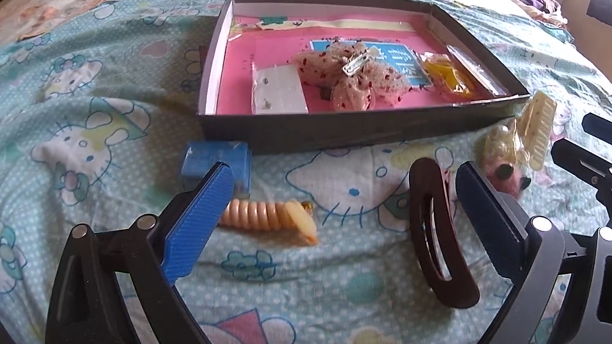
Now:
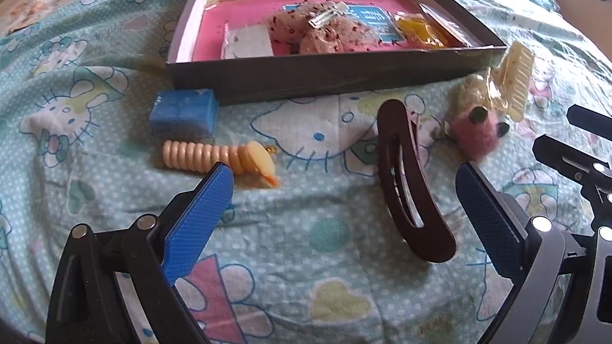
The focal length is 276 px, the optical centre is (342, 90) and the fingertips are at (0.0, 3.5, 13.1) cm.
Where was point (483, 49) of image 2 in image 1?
[509, 100]
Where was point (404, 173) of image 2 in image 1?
[435, 227]
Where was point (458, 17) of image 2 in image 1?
[482, 59]
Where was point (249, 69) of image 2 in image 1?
[284, 124]
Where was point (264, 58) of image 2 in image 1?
[300, 115]
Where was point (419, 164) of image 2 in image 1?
[451, 221]
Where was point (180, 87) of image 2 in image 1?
[211, 138]
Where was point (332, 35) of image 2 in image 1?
[365, 82]
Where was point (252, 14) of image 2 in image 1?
[278, 49]
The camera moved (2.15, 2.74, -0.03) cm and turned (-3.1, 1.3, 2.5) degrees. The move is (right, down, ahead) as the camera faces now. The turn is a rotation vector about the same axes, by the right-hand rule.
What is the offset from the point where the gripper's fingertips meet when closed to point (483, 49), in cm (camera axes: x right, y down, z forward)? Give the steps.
In image 1: (509, 100)
Lens distortion: too large to triangulate
Depth: about 22.8 cm
Right of the camera: about 13.0 cm
Down from the camera: about -3.7 cm
From the fingertips = (right, down, depth) - fingertips = (13.0, -3.7, 22.8) - (0.0, 3.5, 13.1) = (13.0, -7.2, 9.7) cm
Between the fingers? no
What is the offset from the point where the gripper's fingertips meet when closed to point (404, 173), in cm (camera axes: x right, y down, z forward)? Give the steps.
In image 1: (435, 227)
Lens distortion: too large to triangulate
Depth: about 15.7 cm
Right of the camera: about 3.7 cm
Down from the camera: about 5.0 cm
From the fingertips = (right, down, depth) - fingertips = (3.7, 5.0, 15.7) - (0.0, 3.5, 13.1) = (3.7, 1.5, 2.6) cm
Between the fingers? no
